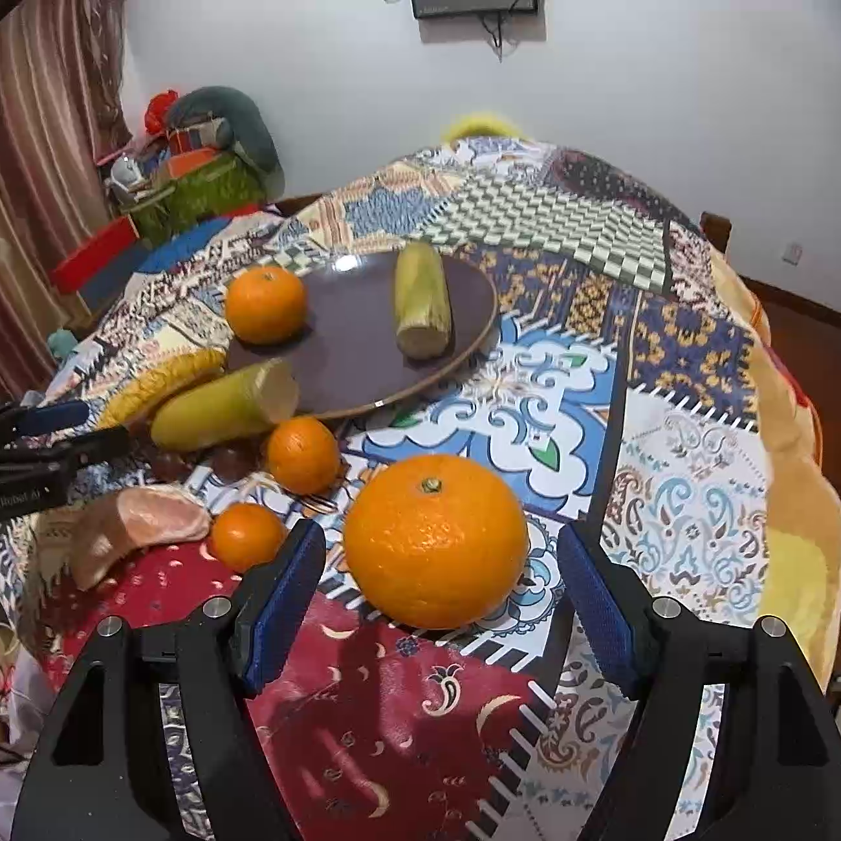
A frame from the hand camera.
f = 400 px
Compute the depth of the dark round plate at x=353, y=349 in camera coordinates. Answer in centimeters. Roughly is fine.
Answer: ~26 centimeters
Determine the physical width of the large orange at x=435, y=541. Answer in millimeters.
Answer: ~63 millimeters
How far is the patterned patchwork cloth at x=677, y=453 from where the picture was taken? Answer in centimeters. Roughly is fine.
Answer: ~19 centimeters
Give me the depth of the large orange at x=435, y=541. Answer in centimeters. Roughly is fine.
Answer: ~12 centimeters
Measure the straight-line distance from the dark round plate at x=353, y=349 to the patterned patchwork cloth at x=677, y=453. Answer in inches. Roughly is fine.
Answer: ~8 inches
